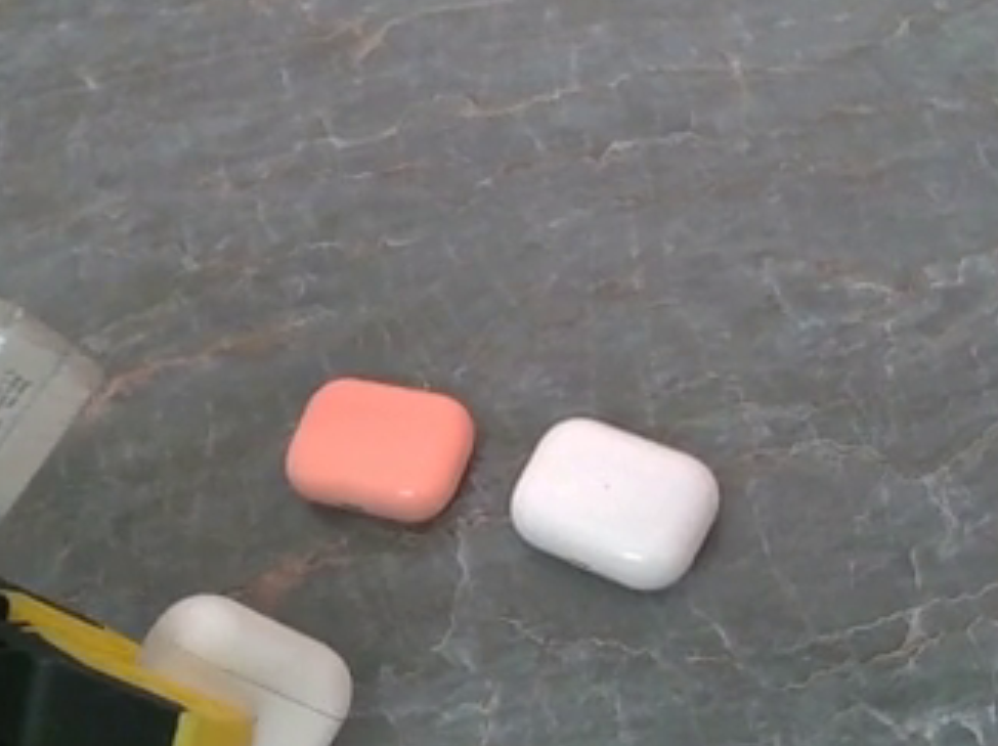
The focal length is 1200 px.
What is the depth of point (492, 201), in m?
0.468
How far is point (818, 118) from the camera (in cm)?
45.9
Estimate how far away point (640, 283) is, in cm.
43.0
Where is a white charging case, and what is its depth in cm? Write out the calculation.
Pixel: (609, 501)
Edge pixels: (527, 466), (705, 541)
Apparent span = √((705 − 527)² + (541 − 466)²) = 193 px
True span ≈ 5.9 cm
Distance = focal length × true span ÷ apparent span = 1200 × 5.9 ÷ 193 = 36.7 cm
